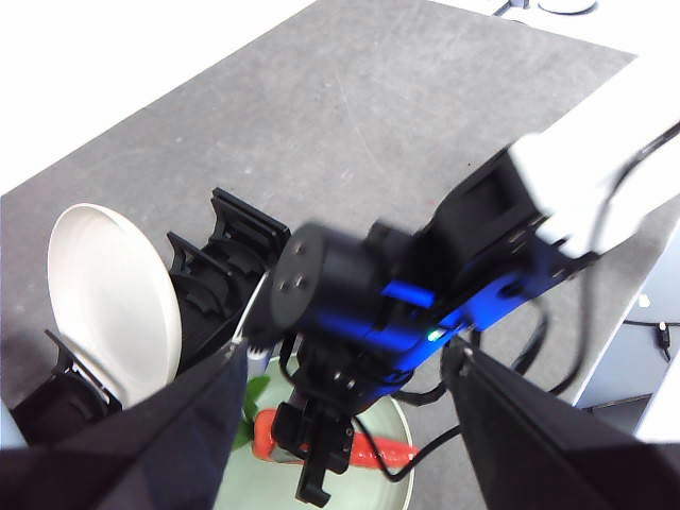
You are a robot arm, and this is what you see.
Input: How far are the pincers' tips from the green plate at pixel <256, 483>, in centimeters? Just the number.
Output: 35
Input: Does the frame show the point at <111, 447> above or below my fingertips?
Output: below
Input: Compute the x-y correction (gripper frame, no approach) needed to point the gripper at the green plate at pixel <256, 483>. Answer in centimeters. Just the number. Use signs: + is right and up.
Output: (-8, -27)
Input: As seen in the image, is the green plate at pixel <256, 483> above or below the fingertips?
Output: below
